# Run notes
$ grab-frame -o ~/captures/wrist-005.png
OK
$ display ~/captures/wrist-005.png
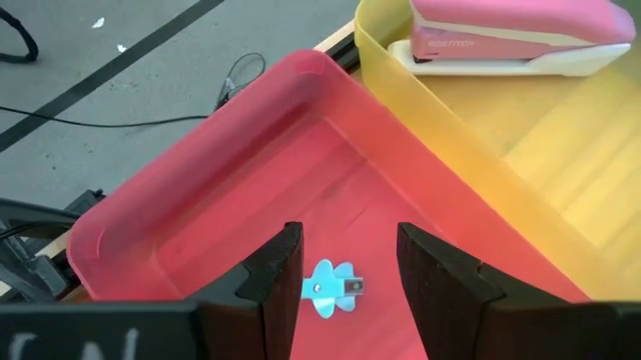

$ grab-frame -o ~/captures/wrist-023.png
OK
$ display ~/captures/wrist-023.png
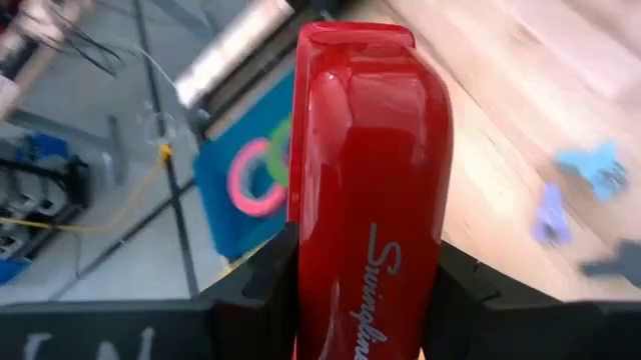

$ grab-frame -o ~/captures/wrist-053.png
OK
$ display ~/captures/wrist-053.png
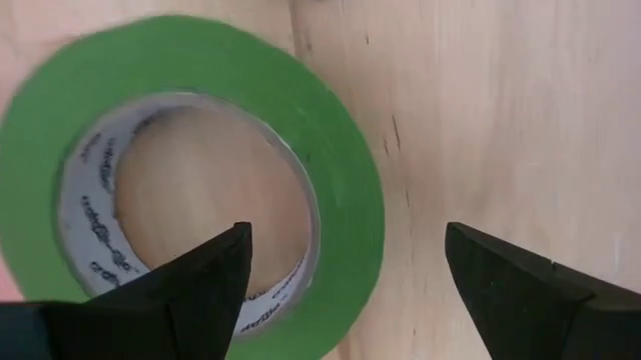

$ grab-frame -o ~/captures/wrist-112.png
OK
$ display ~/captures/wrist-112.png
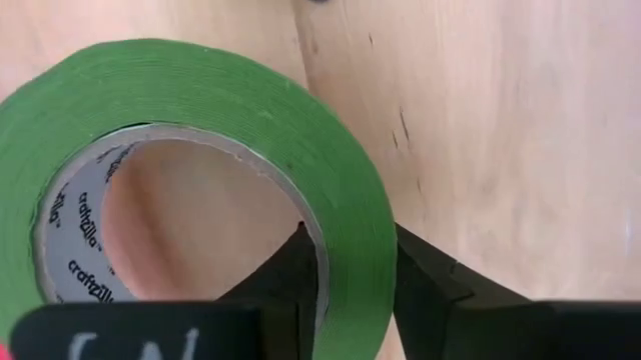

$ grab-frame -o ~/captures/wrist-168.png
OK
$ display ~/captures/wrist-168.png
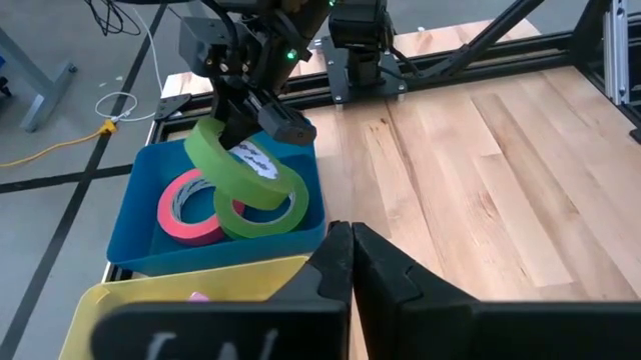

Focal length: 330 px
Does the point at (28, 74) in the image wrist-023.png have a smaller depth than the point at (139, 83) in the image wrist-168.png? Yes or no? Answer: yes
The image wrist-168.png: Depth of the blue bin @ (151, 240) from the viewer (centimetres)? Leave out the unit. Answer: 43.1
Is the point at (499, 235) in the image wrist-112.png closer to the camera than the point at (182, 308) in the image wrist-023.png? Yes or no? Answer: no
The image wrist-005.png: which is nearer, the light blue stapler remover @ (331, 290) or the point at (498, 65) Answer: light blue stapler remover @ (331, 290)
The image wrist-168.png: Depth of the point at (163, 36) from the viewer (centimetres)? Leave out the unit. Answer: 252.9
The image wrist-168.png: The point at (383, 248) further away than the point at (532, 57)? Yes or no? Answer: no
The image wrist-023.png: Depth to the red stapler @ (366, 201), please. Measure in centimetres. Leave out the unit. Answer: 6.4
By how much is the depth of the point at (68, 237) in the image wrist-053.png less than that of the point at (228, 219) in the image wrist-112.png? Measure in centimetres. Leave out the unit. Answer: 2.9
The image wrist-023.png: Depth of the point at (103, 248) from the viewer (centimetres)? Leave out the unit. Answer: 227.2
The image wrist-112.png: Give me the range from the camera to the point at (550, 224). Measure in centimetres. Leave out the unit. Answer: 12.7
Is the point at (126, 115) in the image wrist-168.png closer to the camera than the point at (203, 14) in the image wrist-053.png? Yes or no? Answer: no
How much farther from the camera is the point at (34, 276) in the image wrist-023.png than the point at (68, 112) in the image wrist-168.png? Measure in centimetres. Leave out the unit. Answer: 54.1
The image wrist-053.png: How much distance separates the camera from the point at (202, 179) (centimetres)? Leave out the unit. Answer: 12.0
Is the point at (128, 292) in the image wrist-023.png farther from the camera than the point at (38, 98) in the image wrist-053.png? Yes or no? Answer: yes
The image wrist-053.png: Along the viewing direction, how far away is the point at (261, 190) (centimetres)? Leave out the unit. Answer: 12.0
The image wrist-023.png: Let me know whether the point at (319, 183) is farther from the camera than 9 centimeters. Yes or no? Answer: no
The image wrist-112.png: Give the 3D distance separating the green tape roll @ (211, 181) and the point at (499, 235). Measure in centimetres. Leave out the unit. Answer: 11.6
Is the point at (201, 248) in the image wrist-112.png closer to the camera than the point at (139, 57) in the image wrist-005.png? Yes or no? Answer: yes
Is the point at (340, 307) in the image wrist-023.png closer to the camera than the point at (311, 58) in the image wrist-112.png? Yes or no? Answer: yes
